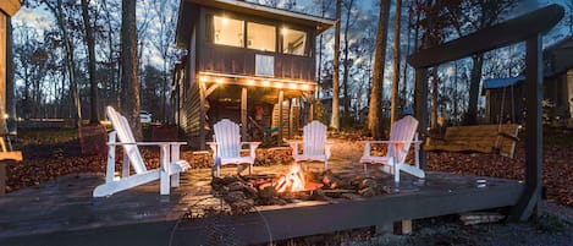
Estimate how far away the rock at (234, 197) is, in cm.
267.5
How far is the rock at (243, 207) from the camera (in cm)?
226.4
